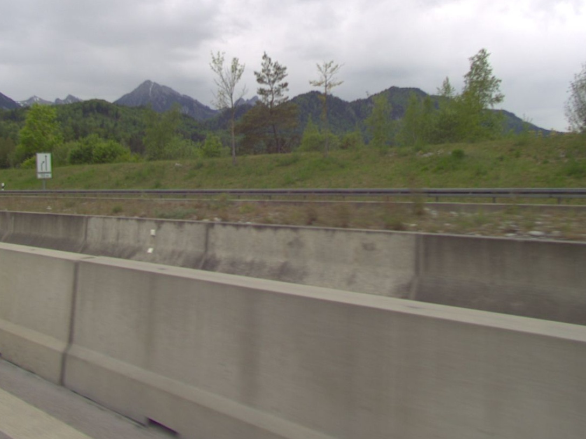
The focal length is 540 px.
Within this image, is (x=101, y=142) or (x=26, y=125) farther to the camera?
(x=101, y=142)

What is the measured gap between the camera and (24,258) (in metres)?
10.5

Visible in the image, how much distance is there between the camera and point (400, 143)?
117ft

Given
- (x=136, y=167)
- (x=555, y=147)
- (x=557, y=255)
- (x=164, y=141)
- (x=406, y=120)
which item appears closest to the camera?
(x=557, y=255)

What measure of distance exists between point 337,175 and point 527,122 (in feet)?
40.4

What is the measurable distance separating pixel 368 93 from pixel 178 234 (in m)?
33.9

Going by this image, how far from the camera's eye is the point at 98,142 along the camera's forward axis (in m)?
56.4

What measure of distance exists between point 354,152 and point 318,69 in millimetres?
5482

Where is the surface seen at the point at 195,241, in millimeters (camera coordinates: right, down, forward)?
(-1571, 338, 8590)

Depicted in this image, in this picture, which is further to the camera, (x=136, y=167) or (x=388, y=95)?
(x=136, y=167)

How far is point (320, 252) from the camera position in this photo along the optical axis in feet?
23.5

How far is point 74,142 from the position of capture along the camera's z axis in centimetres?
6103

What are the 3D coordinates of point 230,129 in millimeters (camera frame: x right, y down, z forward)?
(-5204, -7249, 43839)

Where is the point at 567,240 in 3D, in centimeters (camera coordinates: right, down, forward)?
(266, 19, 552)

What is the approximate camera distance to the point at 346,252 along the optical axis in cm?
689

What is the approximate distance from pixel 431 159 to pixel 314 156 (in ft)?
26.5

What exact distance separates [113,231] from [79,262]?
875mm

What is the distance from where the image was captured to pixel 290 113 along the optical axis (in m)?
44.8

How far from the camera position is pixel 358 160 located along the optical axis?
31731mm

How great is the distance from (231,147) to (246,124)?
5.56m

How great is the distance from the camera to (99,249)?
1009 centimetres

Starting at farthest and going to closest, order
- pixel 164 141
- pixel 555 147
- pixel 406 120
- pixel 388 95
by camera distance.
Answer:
pixel 164 141, pixel 388 95, pixel 406 120, pixel 555 147

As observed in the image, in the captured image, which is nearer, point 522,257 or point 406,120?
point 522,257
